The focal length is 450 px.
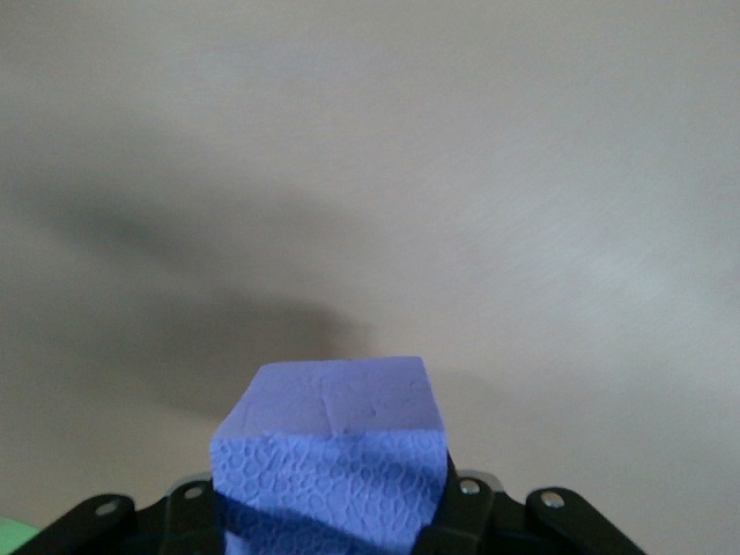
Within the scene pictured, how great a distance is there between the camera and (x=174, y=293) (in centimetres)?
22.8

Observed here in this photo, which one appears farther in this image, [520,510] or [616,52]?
[616,52]

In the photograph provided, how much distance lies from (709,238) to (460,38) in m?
0.154

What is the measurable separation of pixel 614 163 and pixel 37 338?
0.306m

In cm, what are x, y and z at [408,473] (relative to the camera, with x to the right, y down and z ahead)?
(0.9, 4.7, 10.7)

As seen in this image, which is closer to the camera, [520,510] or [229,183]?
[520,510]

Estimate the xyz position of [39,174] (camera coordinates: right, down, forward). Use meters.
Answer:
(-0.169, -0.053, 0.225)

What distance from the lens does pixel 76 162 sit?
0.223 metres

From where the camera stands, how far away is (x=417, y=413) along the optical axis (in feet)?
0.377

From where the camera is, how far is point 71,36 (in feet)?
0.712

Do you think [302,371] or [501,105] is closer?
[302,371]

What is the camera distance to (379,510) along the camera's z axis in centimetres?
10.7

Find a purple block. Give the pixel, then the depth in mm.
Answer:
[330, 457], 107 mm

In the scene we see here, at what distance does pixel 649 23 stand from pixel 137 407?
1.036 ft

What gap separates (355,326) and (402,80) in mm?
122

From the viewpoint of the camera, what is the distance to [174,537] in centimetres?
9.0

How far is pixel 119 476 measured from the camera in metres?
0.239

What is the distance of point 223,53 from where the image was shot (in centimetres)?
21.5
